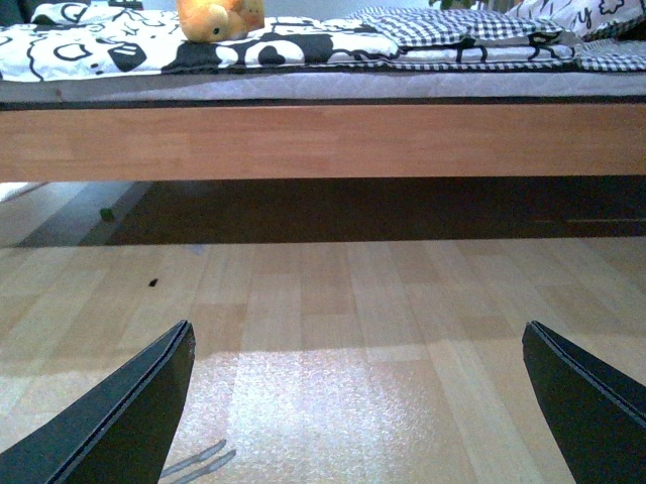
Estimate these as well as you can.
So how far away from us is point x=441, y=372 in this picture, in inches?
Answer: The depth of point x=441, y=372 is 30.4 inches.
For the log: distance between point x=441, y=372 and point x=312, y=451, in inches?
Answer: The Euclidean distance from point x=441, y=372 to point x=312, y=451 measures 11.6 inches.
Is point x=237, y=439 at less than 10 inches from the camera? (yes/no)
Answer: No.
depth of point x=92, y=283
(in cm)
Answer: Measured from the camera, point x=92, y=283 is 101.0 centimetres away.
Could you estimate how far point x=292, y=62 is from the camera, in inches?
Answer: In camera coordinates, point x=292, y=62 has a depth of 33.7 inches.
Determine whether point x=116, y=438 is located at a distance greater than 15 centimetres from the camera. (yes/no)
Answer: No.
